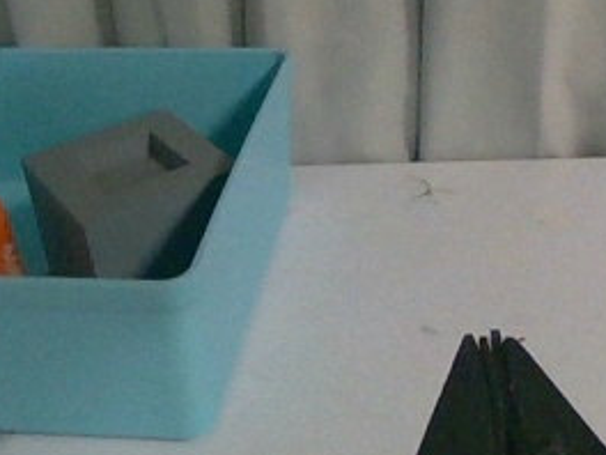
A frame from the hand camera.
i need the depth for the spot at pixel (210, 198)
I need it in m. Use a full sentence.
Along the camera's viewing axis, the spot at pixel (210, 198) is 0.502 meters out.
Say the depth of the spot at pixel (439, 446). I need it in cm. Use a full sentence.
The camera is separated from the spot at pixel (439, 446) by 8.1 centimeters.
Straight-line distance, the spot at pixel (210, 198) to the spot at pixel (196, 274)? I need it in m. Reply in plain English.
Straight-line distance, the spot at pixel (210, 198) to the spot at pixel (196, 274): 0.117 meters.
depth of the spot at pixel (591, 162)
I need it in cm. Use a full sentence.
The estimated depth of the spot at pixel (591, 162) from the camera is 63.4 centimeters.
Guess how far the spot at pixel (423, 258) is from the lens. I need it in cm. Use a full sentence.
In this image, the depth of the spot at pixel (423, 258) is roughly 55.6 centimeters.
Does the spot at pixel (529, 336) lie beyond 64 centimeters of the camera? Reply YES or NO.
NO
